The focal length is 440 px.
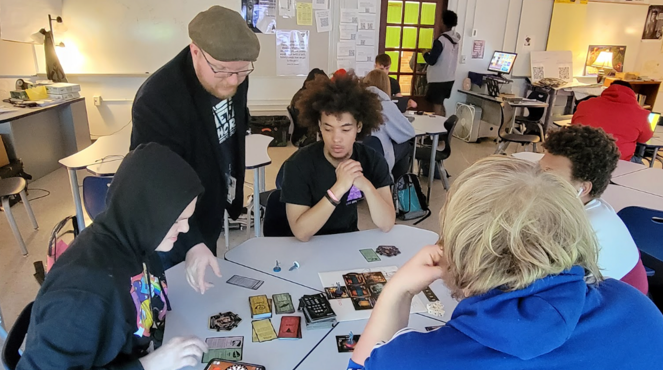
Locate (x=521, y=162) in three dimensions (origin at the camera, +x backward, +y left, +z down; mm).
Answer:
(-779, -339, -40)

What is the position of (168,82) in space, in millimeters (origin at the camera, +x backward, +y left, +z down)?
(-1593, 595, -374)

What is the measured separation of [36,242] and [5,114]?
1.52 metres

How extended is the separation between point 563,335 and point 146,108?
1.43 metres

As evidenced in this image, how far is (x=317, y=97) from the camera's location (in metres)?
1.91

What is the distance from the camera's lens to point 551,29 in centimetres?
674

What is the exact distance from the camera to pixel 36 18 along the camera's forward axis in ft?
15.9

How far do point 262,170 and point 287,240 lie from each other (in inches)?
82.1

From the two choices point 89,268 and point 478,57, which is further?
point 478,57

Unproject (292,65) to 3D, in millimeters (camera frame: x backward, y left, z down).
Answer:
(-5896, 521, -1602)

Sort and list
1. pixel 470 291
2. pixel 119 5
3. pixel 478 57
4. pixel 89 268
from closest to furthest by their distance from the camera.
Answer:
1. pixel 470 291
2. pixel 89 268
3. pixel 119 5
4. pixel 478 57

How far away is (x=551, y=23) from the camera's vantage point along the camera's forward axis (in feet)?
22.0

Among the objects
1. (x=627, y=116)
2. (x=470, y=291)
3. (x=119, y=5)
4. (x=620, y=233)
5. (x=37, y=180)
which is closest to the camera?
(x=470, y=291)

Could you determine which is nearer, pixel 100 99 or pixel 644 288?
pixel 644 288

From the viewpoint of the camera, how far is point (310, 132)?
2.07m

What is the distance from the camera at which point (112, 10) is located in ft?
17.3

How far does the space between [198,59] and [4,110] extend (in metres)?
3.51

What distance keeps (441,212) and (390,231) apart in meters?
1.01

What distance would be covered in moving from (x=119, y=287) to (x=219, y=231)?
1021 millimetres

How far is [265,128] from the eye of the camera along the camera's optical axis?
18.7 ft

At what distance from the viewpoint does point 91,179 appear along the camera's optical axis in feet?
7.59

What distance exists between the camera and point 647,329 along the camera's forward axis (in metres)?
0.73
